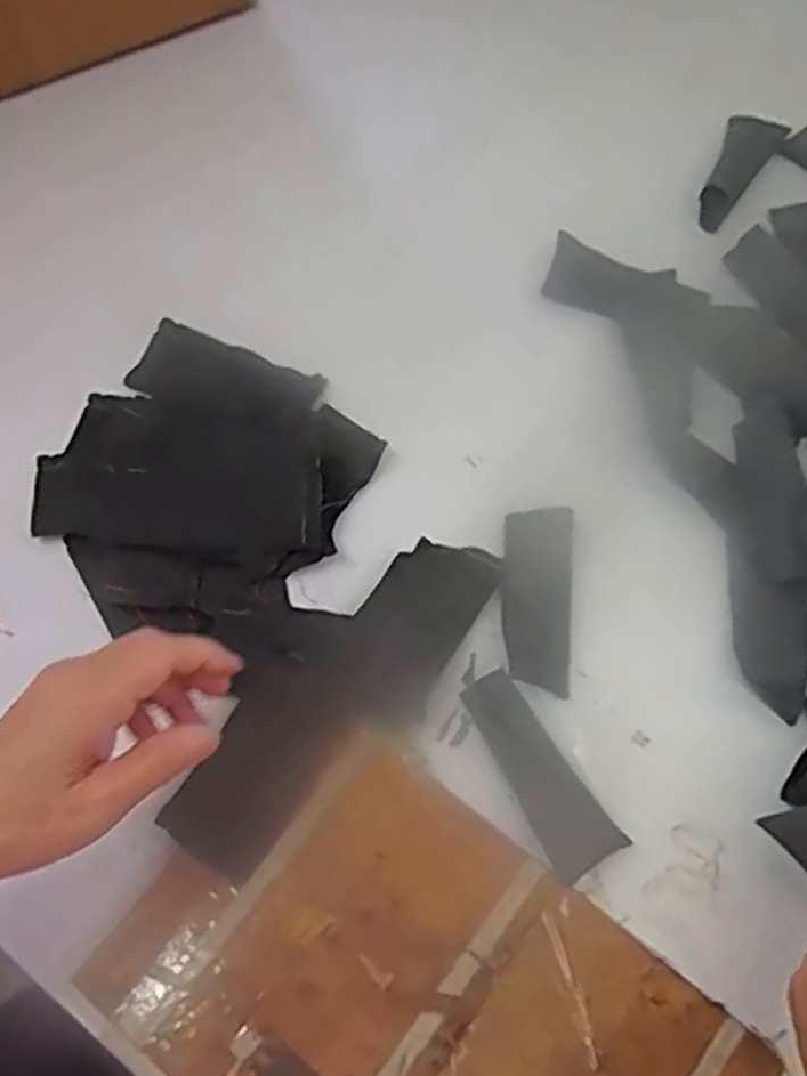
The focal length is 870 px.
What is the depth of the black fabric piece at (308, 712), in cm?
45.9
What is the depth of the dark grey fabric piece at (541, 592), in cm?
48.1
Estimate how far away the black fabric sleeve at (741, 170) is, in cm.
60.1
